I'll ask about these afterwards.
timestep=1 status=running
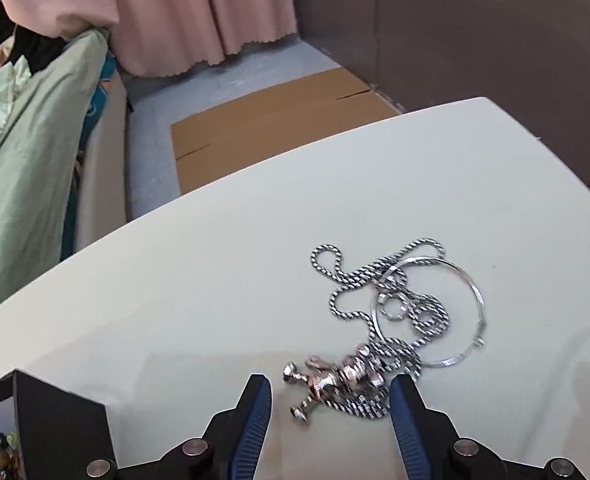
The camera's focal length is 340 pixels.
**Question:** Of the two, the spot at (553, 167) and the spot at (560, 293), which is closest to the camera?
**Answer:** The spot at (560, 293)

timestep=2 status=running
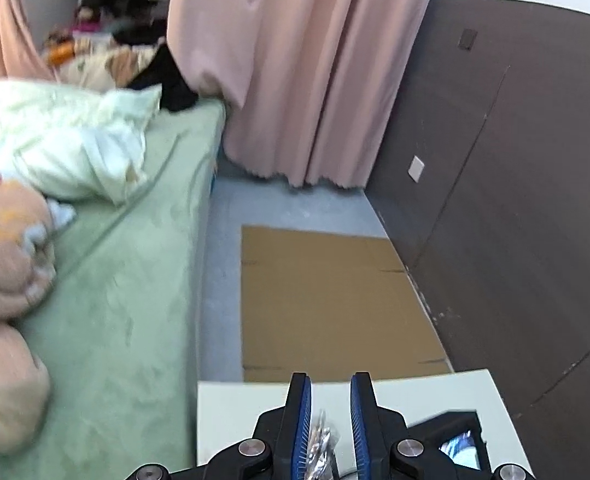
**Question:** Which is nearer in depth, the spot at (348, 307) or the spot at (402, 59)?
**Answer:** The spot at (348, 307)

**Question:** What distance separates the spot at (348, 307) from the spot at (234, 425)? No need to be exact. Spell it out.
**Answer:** Eight hundred forty millimetres

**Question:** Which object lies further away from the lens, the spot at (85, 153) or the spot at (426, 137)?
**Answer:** The spot at (426, 137)

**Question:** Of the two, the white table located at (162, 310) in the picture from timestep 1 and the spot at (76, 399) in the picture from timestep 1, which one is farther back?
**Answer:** The white table located at (162, 310) in the picture from timestep 1

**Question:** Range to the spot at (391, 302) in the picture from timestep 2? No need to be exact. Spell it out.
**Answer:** One thousand one hundred eighty-seven millimetres

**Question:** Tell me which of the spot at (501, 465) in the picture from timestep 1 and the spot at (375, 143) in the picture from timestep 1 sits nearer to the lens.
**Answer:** The spot at (501, 465) in the picture from timestep 1

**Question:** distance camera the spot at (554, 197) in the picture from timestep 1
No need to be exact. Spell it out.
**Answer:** One hundred fifty-five millimetres

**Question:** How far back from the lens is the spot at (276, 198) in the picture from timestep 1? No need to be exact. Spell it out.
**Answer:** One hundred eighty-five millimetres

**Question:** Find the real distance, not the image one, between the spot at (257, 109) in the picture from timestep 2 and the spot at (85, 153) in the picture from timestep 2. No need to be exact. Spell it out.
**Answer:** One thousand twenty-seven millimetres

